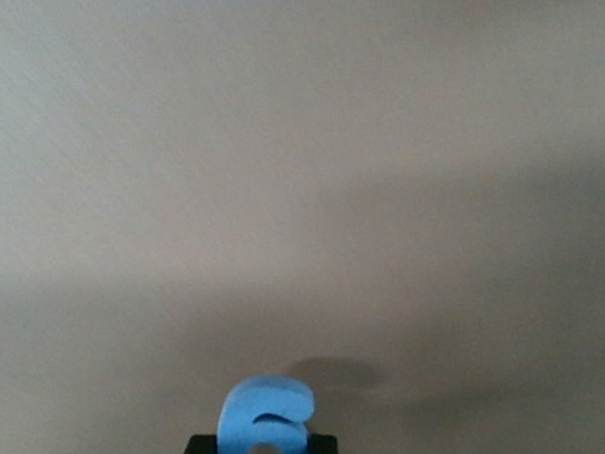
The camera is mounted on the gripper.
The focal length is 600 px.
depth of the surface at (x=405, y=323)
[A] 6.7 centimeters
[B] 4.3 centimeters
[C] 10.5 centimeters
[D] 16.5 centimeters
[D] 16.5 centimeters

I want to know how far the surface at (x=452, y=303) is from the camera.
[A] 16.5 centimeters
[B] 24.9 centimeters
[A] 16.5 centimeters

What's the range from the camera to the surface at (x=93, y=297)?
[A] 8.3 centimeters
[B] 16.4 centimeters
[B] 16.4 centimeters

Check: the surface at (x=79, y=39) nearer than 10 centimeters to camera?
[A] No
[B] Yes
[A] No

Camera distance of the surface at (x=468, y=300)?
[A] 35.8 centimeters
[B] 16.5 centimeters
[B] 16.5 centimeters

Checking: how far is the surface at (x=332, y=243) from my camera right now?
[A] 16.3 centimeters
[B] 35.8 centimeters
[A] 16.3 centimeters

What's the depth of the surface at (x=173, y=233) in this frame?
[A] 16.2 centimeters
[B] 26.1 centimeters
[A] 16.2 centimeters

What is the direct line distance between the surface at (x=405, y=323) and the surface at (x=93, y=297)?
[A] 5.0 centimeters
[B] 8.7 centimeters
[B] 8.7 centimeters

